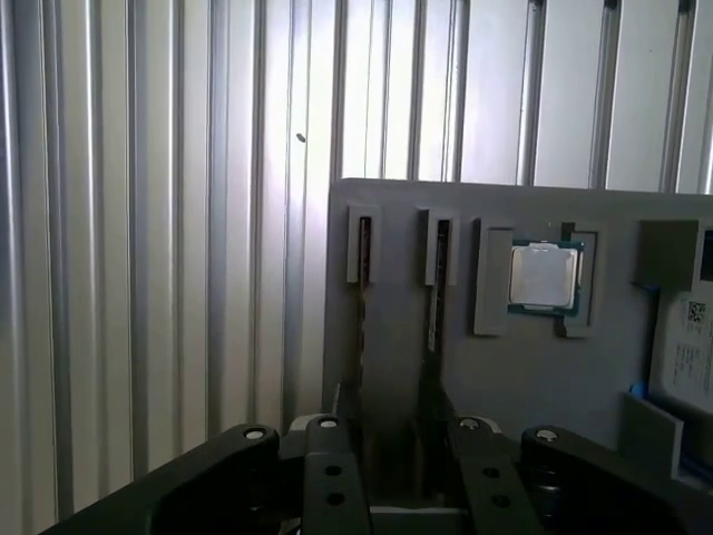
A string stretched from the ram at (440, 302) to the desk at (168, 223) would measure 14.4cm.
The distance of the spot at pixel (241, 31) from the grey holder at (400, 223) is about 12.3cm.
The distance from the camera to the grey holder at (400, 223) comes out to 21.9cm.
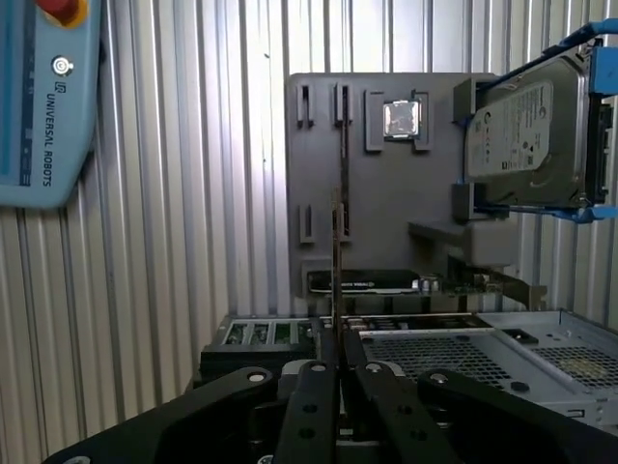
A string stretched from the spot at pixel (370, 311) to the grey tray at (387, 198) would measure 11.7cm.
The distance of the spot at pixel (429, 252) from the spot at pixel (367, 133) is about 13.2cm.
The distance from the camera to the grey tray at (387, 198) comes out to 37.1cm.
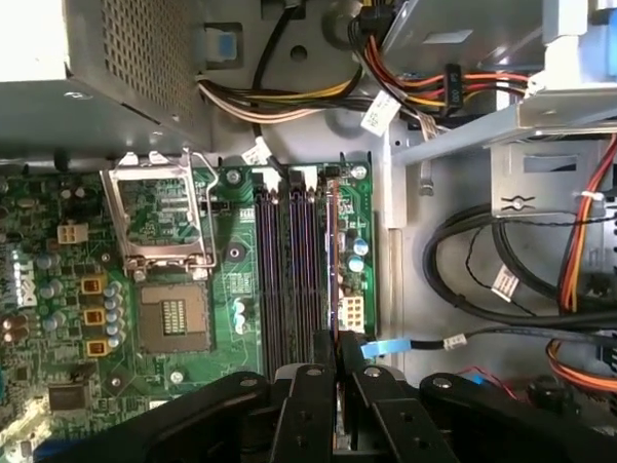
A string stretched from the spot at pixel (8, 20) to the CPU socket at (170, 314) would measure 17.8cm.
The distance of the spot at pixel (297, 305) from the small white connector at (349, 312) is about 3.0cm.
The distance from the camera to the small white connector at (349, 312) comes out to 23.2cm.
